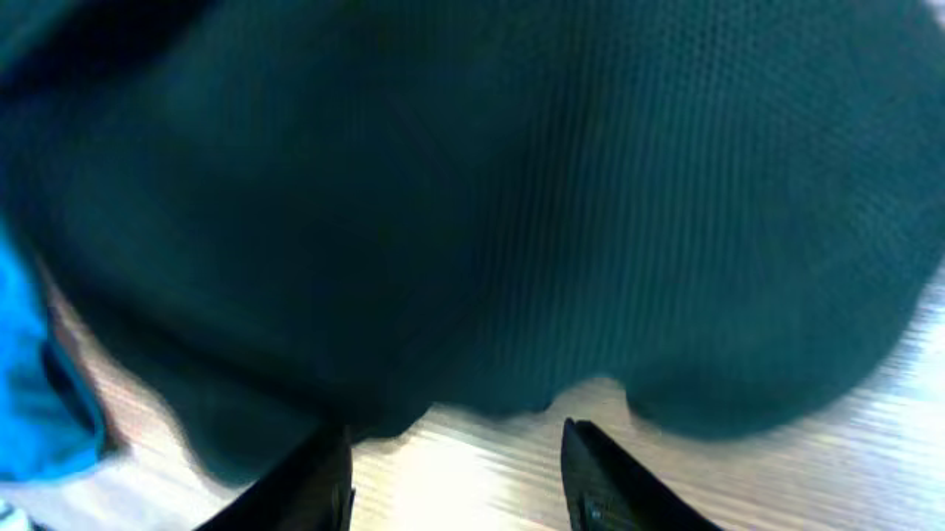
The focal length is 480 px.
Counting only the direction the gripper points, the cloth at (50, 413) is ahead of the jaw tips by 6 inches.
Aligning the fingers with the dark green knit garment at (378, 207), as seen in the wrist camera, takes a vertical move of 1 inch up.
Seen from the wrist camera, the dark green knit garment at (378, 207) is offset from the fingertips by 1 inch to the left.
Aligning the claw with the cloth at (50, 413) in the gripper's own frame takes 10 inches to the left and 5 inches down.
